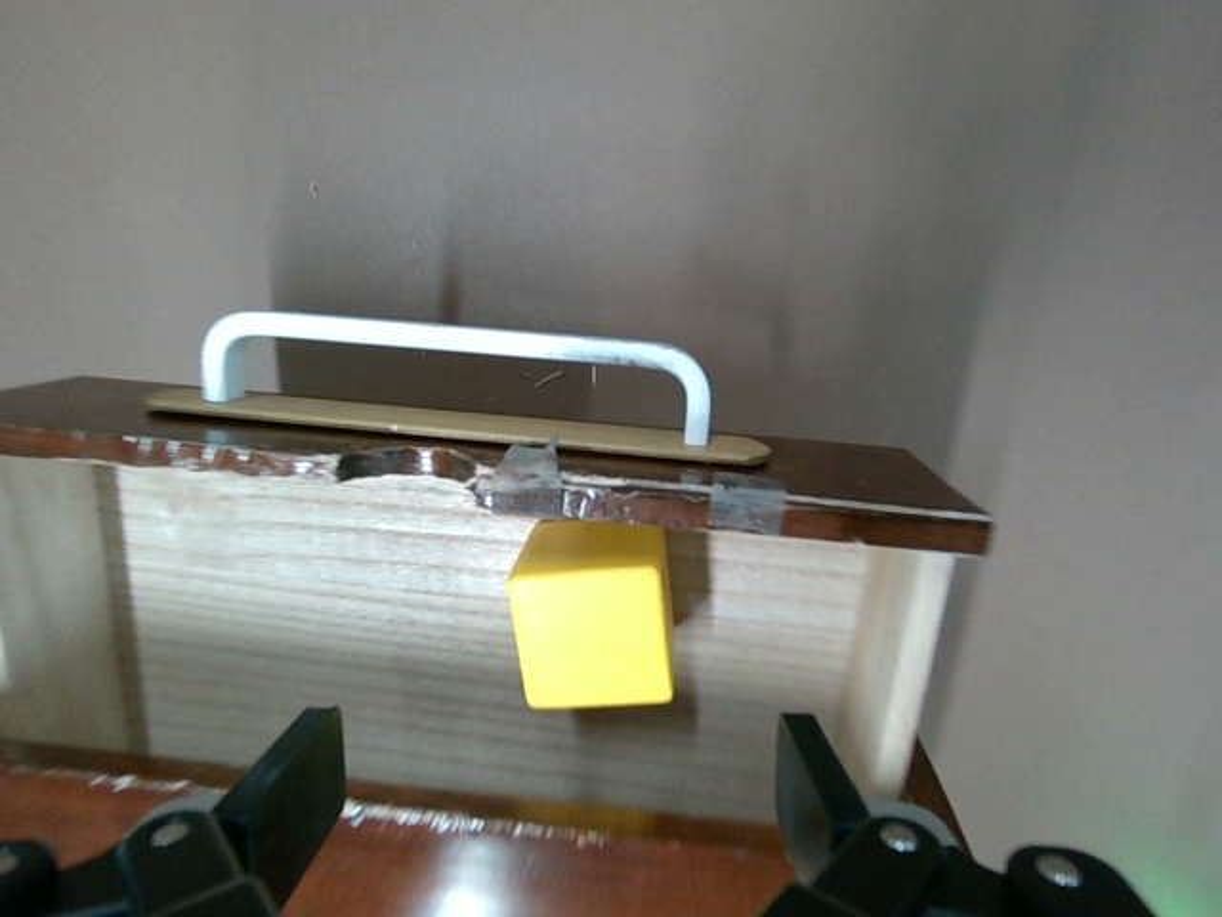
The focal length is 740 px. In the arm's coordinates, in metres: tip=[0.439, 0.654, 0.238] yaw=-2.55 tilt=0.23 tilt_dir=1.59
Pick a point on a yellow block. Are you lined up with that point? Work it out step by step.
Yellow block: pixel (587, 581)
Going straight down, the gripper lands at: (607, 579)
Error right in the image ≈ -0.007 m
Error up in the image ≈ -0.001 m
Image right, in the arm's axes = (cos(yaw), sin(yaw)) = (cos(-2.55), sin(-2.55)) = (-0.830, -0.558)
Image up, in the arm's axes = (-sin(yaw), cos(yaw)) = (0.558, -0.830)
Move = error right × image right + error up × image up = -0.007 × (-0.830, -0.558) + (-0.001) × (0.558, -0.830) = (0.005, 0.005) m
New position = tip + move = (0.439, 0.654) + (0.005, 0.005) = (0.444, 0.659) m
Length of the move = √(0.005² + 0.005²) = 0.007 m
Lined up (within 0.02 m)? 0.007 < 0.02, so yes
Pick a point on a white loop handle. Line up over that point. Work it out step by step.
White loop handle: pixel (222, 358)
Going straight down, the gripper lands at: (607, 579)
Error right in the image ≈ -0.129 m
Error up in the image ≈ 0.066 m
Image right, in the arm's axes = (cos(yaw), sin(yaw)) = (cos(-2.55), sin(-2.55)) = (-0.830, -0.558)
Image up, in the arm's axes = (-sin(yaw), cos(yaw)) = (0.558, -0.830)
Move = error right × image right + error up × image up = -0.129 × (-0.830, -0.558) + 0.066 × (0.558, -0.830) = (0.144, 0.017) m
New position = tip + move = (0.439, 0.654) + (0.144, 0.017) = (0.583, 0.671) m
Length of the move = √(0.144² + 0.017²) = 0.145 m
Lined up to begin with (within 0.02 m)? 0.145 ≥ 0.02, so no
